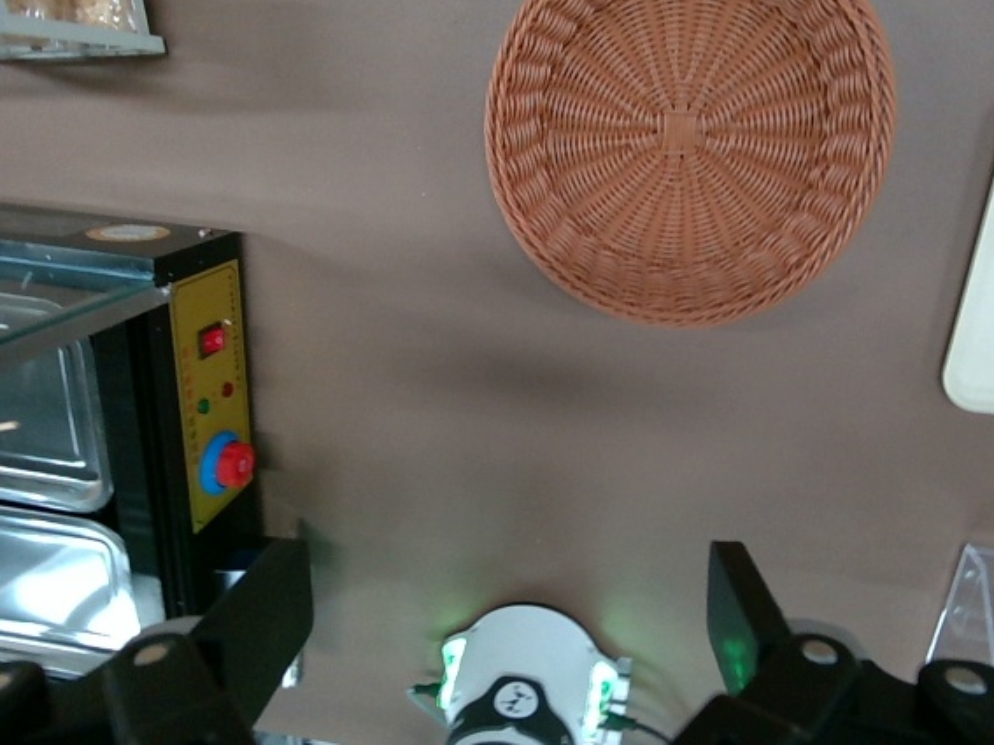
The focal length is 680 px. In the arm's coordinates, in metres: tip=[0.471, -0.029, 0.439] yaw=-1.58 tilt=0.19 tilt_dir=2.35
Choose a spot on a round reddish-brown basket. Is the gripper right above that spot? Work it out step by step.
Round reddish-brown basket: at (691, 97)
Where the gripper would land: (616, 245)
Error right in the image ≈ 0.056 m
Error up in the image ≈ 0.117 m
Image right, in the arm's axes = (cos(yaw), sin(yaw)) = (cos(-1.58), sin(-1.58)) = (-0.009, -1.000)
Image up, in the arm's axes = (-sin(yaw), cos(yaw)) = (1.000, -0.009)
Move = error right × image right + error up × image up = 0.056 × (-0.009, -1.000) + 0.117 × (1.000, -0.009) = (0.116, -0.057) m
Target = tip + move = (0.471, -0.029) + (0.116, -0.057) = (0.587, -0.086) m
Length of the move = √(0.116² + (-0.057)²) = 0.129 m
Lined up (within 0.02 m)? 0.129 ≥ 0.02, so no
